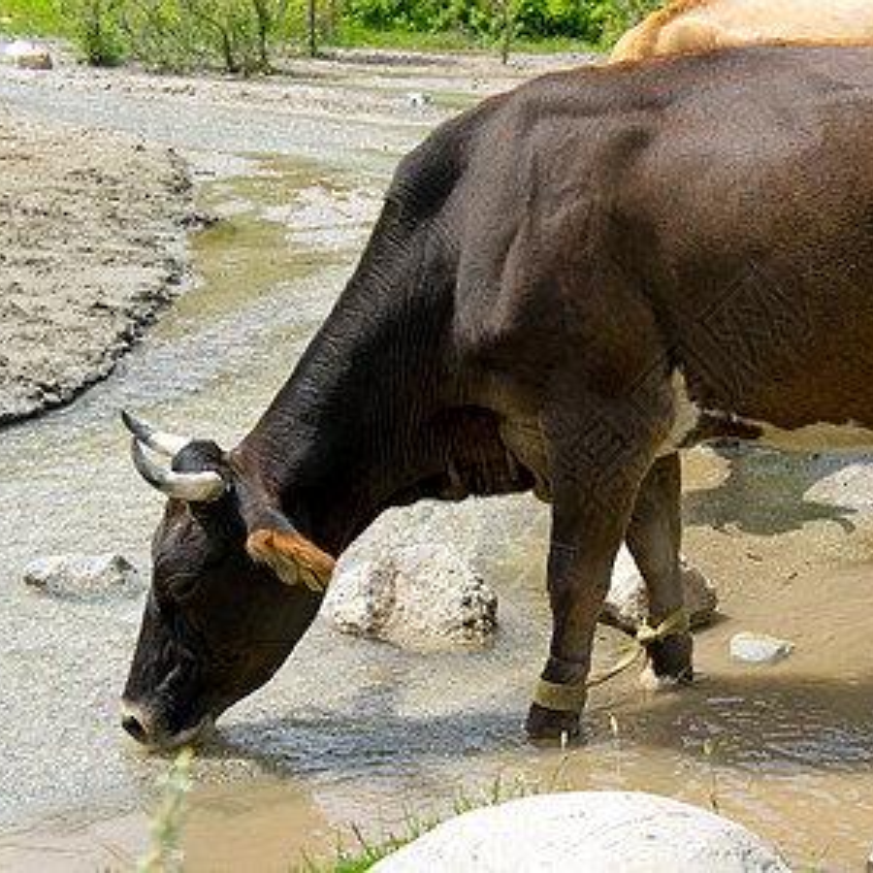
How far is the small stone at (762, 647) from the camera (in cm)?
654.3
